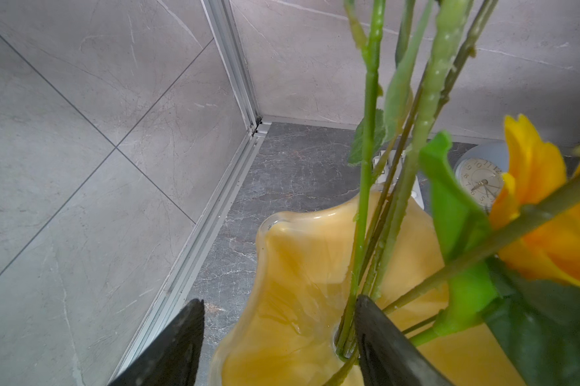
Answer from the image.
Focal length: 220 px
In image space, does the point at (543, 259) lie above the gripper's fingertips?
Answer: Yes.
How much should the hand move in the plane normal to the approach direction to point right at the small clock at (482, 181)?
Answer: Right 268 mm / down 35 mm.
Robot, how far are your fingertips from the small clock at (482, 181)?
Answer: Roughly 335 mm.
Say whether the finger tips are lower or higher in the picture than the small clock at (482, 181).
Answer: Lower.
